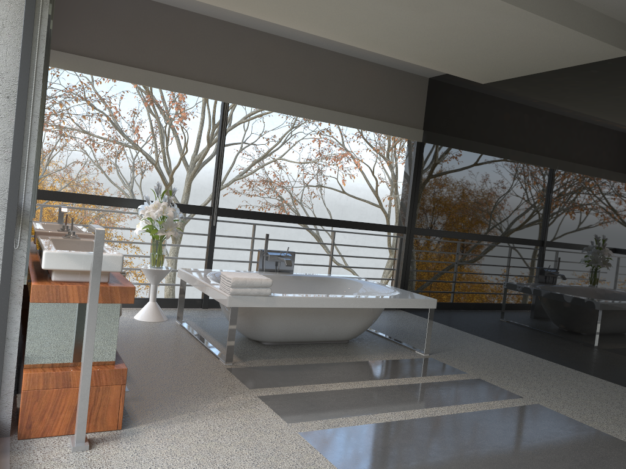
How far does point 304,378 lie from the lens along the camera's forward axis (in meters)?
3.77

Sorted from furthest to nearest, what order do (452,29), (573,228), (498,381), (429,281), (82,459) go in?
(429,281)
(573,228)
(452,29)
(498,381)
(82,459)

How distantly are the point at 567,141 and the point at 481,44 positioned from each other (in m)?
1.25

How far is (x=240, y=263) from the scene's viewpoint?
23.7 feet

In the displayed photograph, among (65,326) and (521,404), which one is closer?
(65,326)

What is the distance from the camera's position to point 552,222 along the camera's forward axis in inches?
203

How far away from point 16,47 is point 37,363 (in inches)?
55.6

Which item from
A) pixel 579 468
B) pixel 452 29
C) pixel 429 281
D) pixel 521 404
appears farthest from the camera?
pixel 429 281

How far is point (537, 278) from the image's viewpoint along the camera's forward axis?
5277 millimetres

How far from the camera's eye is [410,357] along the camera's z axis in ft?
15.3

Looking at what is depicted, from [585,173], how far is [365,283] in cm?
228

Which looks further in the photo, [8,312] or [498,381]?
[498,381]

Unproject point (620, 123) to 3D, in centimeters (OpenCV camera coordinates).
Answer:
(265, -91, 466)

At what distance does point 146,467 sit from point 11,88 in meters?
1.73

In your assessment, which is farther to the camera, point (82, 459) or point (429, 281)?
point (429, 281)

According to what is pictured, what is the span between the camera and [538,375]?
14.9 ft

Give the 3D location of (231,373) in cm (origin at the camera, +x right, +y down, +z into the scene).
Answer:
(-55, 99, 370)

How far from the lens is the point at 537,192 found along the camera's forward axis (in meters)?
5.35

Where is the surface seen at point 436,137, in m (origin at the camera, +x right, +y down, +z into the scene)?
(1.53, -1.13, 6.69)

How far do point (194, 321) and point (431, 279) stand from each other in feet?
9.69

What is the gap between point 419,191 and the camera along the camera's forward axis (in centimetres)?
690

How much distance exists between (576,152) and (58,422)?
4.68 metres

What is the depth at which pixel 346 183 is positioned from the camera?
832cm
